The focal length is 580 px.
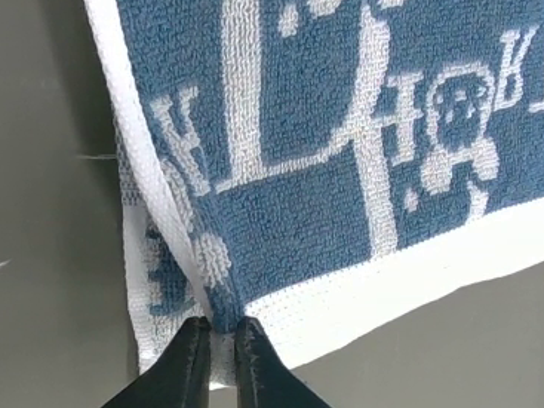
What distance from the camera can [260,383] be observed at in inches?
3.79

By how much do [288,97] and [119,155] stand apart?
0.153 ft

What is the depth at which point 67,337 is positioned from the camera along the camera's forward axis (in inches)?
5.52

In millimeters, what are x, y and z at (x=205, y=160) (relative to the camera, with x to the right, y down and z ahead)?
(-17, -10, 143)

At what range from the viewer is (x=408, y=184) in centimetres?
18.1

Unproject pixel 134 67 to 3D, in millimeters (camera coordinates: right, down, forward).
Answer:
(-30, -30, 127)

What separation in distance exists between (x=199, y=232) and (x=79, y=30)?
0.052 metres

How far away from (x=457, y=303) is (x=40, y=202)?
15.7 cm

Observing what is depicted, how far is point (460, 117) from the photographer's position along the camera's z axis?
0.185 meters

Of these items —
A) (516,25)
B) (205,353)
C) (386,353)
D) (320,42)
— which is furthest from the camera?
(386,353)

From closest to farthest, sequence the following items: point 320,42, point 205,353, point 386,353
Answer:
point 205,353, point 320,42, point 386,353

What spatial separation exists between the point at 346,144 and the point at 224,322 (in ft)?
0.196

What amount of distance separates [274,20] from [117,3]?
39 mm

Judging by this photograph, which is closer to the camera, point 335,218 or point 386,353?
point 335,218

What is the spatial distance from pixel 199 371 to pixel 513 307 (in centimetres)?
17.4

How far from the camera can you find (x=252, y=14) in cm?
14.0

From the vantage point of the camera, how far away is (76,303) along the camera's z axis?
0.455ft

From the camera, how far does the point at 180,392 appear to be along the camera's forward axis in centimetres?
9.1

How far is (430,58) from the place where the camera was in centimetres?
17.2

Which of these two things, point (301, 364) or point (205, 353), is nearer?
point (205, 353)

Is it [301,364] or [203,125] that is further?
[301,364]

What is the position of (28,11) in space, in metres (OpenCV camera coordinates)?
(-0.049, -0.039, 0.115)

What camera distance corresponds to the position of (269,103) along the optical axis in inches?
5.90
